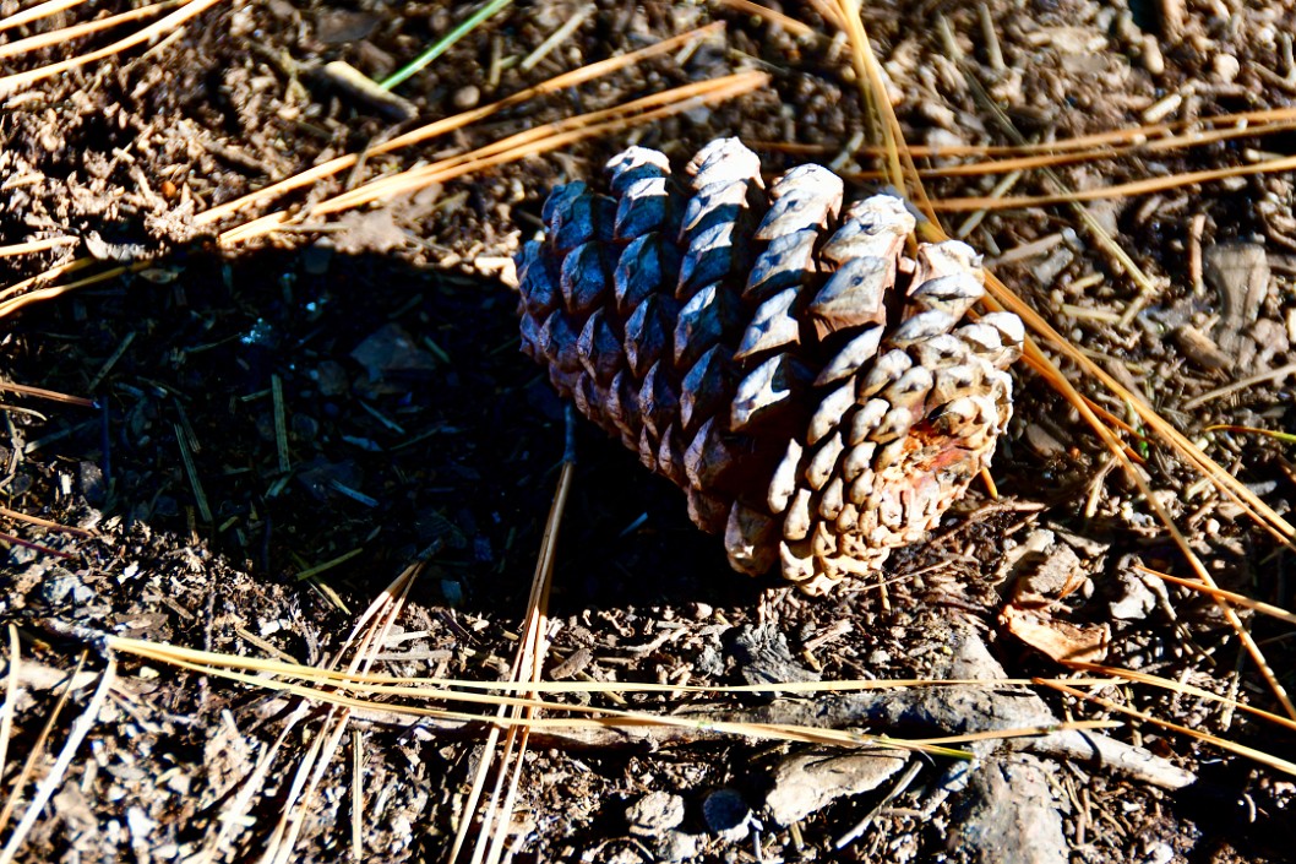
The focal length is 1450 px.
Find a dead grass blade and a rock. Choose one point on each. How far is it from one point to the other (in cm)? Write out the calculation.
Dead grass blade: at (518, 150), depth ≈ 31.0 cm
Rock: at (827, 778), depth ≈ 24.0 cm
Gap across the image ≈ 13.1 cm
Depth gap = 31.0 − 24.0 = 7.0 cm
Total distance = √(gap across the image² + depth gap²) = √(13.1² + 7.0²) = 14.9 cm
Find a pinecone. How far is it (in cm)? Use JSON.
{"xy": [769, 353], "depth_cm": 23.6}
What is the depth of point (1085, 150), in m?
0.302
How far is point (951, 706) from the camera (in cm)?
24.7
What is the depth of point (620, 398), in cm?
25.4
